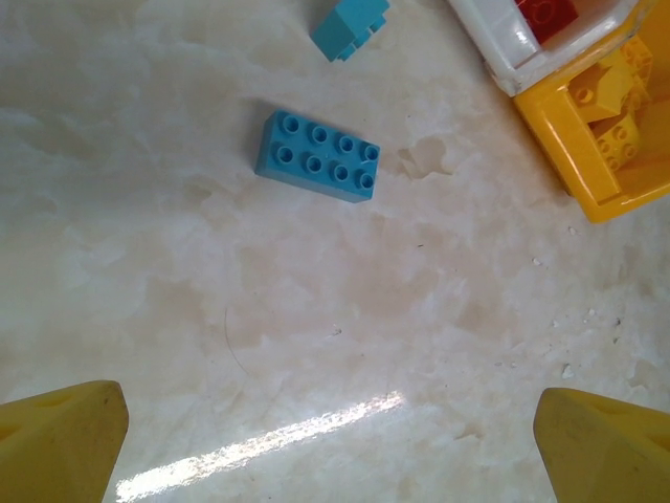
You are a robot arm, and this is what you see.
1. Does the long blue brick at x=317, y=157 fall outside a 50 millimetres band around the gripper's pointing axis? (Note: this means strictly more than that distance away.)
No
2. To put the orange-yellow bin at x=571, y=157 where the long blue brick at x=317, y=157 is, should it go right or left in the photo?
Left
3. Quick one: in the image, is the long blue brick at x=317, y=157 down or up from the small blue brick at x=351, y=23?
Down
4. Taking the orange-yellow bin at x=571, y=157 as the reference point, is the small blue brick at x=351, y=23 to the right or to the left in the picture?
Left
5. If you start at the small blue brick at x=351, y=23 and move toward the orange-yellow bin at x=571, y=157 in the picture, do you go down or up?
Down
